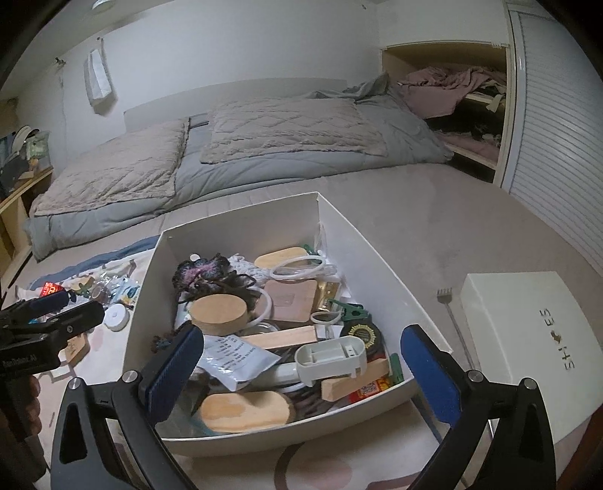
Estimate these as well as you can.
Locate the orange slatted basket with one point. Not in frame.
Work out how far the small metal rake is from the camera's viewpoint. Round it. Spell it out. Twenty-nine centimetres.
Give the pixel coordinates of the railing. Not in view.
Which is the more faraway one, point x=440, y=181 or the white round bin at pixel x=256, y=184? No white round bin in this image.
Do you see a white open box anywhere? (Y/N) Y.
